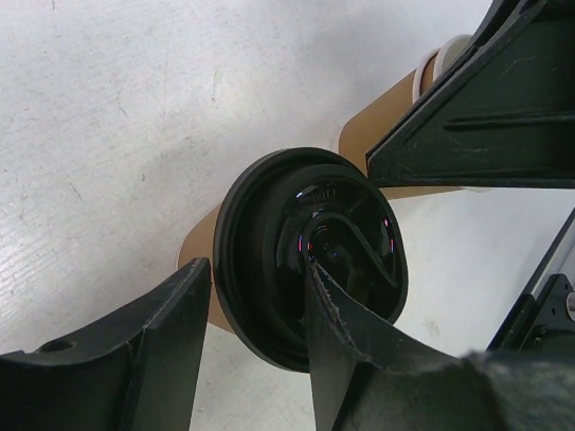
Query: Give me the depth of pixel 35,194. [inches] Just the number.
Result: 8
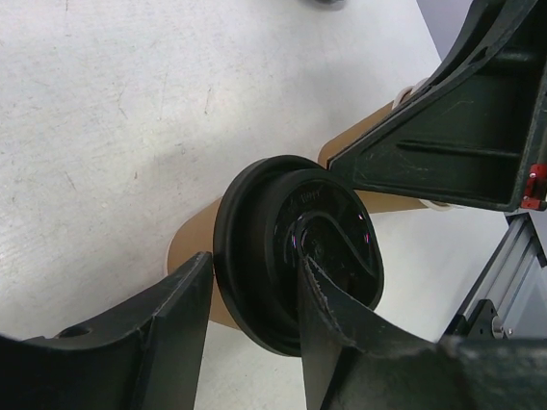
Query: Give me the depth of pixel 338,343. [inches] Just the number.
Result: 3
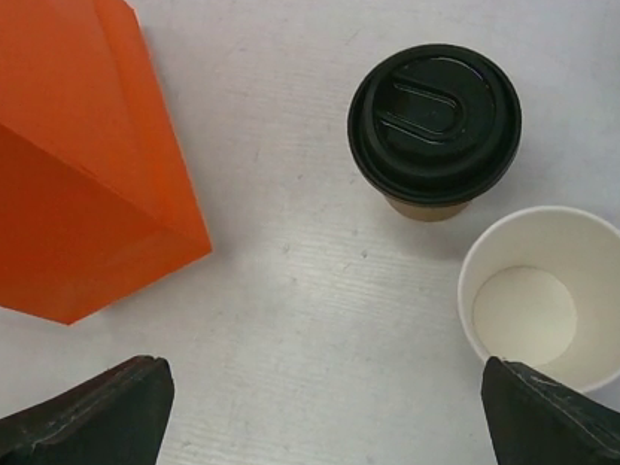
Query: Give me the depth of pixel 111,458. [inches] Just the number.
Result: 4
